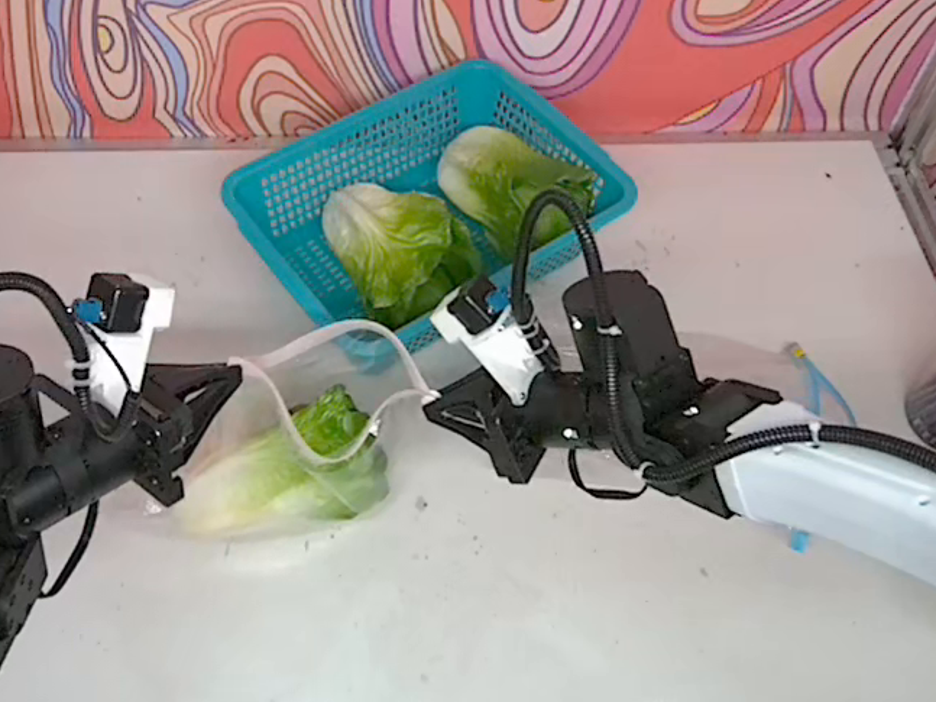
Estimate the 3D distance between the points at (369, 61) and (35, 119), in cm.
39.7
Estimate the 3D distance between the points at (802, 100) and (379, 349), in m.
0.672
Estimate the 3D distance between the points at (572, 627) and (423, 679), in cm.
13.4
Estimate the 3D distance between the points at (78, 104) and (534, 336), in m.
0.679
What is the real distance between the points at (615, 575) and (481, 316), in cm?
30.5
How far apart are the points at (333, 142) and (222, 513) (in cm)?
42.3
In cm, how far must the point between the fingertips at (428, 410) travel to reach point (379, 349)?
6.3
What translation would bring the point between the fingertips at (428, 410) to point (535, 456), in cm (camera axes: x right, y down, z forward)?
7.6, 2.4, -6.6
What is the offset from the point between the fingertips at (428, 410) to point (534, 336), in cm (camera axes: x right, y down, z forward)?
7.0, -6.8, -9.7
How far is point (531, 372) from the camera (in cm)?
78.3
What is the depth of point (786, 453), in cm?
60.4
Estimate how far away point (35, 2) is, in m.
1.121
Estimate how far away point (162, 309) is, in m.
0.667
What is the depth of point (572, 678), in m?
0.851
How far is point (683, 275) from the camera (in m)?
1.115
